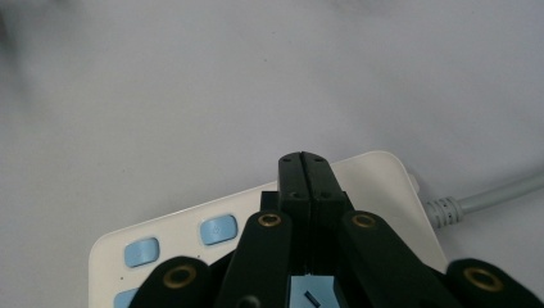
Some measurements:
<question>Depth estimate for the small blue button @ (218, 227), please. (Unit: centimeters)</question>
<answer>about 13.6 cm</answer>
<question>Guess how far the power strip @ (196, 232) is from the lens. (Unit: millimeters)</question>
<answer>about 137 mm</answer>
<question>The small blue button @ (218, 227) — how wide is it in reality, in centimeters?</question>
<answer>about 1.0 cm</answer>
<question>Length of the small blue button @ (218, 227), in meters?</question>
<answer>about 0.019 m</answer>
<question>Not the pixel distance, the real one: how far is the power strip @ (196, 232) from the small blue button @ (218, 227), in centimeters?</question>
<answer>about 1.2 cm</answer>
